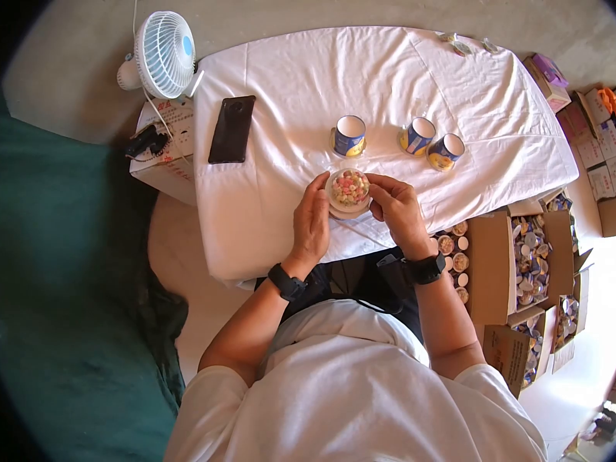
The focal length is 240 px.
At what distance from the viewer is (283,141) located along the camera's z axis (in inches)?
16.76

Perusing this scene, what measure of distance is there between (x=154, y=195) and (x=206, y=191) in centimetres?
78.3

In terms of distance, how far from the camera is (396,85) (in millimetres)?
445

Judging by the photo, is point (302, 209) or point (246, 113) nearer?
point (302, 209)

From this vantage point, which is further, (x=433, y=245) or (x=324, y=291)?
(x=324, y=291)

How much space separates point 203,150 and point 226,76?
21.3 cm

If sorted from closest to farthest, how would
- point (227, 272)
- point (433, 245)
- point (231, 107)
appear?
point (433, 245)
point (227, 272)
point (231, 107)

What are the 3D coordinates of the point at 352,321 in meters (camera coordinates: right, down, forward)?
(0.073, 0.153, 0.373)

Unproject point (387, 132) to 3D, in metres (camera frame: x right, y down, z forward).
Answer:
(0.155, -0.197, 0.426)

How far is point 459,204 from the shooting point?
0.393 meters

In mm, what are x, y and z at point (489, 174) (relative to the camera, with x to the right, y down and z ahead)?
(405, -130, 404)

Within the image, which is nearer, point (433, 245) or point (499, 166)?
point (433, 245)

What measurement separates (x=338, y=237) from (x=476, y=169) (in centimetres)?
34.6

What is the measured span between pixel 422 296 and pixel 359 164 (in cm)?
25.0

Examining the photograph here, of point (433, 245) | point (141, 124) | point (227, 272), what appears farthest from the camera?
point (141, 124)

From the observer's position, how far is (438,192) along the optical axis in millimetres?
398

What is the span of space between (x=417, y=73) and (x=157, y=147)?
2.297 ft

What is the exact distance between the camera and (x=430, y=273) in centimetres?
28.8

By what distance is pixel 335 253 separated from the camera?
39.9 cm

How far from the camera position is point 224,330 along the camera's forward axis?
309 mm

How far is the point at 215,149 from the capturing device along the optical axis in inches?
16.56

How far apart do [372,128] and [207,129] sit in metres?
0.344

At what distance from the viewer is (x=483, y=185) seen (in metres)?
0.401
